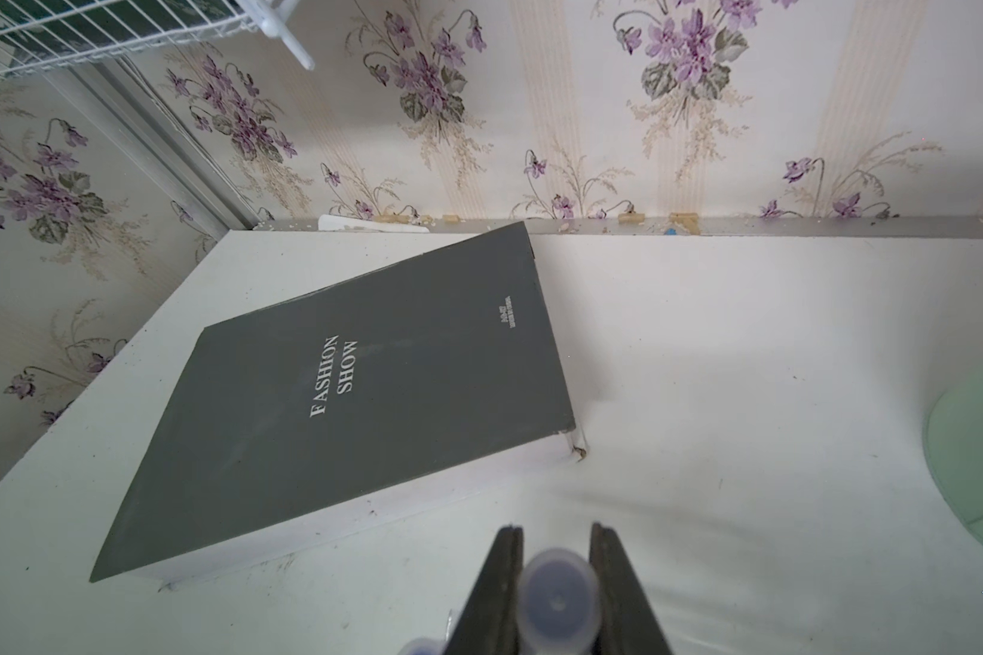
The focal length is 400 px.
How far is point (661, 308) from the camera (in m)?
0.292
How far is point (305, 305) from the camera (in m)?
0.311
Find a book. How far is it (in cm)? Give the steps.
Location: (355, 392)
Opposite edges: (138, 469), (549, 319)
Span in the image = √((549 − 138)² + (469 − 319)²) = 438 px
Actual span ≈ 26.9 cm
Depth = focal length × actual span ÷ span in the image = 400 × 26.9 ÷ 438 = 24.6 cm
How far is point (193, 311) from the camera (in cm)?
40.2
